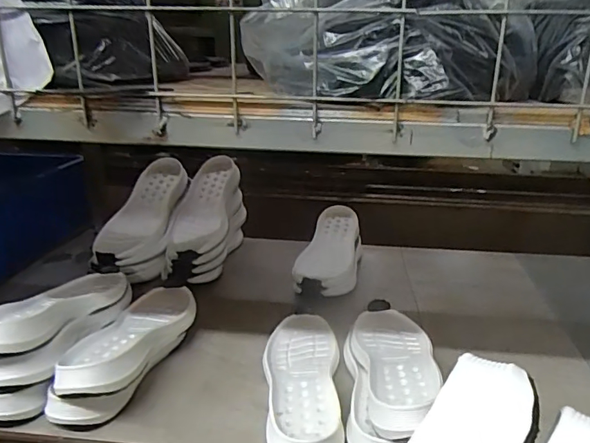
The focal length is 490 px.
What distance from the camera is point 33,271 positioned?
3.313ft

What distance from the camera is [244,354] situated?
737mm

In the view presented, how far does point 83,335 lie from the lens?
680mm

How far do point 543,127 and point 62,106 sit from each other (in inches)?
16.36

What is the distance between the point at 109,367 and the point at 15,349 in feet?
0.344

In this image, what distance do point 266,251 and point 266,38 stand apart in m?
0.673

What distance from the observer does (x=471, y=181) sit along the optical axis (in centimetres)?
215.0

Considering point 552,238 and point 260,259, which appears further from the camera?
point 552,238

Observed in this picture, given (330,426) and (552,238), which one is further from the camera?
(552,238)

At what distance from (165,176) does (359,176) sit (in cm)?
131.7

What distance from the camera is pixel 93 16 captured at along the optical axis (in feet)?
1.650

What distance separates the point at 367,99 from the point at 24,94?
1.000 feet

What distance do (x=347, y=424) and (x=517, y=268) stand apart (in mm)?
632

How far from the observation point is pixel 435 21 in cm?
37.1

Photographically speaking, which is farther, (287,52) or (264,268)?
(264,268)

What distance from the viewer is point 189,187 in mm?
1096

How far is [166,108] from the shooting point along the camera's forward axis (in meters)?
0.428

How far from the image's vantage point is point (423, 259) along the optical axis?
41.88 inches

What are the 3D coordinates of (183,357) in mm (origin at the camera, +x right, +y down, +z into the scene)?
(-167, 203, 737)

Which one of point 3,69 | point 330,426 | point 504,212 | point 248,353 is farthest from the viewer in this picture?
point 504,212

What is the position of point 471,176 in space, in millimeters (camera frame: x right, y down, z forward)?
(791, -200, 2144)

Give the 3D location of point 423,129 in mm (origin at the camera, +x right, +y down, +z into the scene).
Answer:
(107, -76, 401)

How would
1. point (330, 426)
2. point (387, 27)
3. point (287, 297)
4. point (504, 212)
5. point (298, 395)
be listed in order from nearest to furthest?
point (387, 27) < point (330, 426) < point (298, 395) < point (287, 297) < point (504, 212)
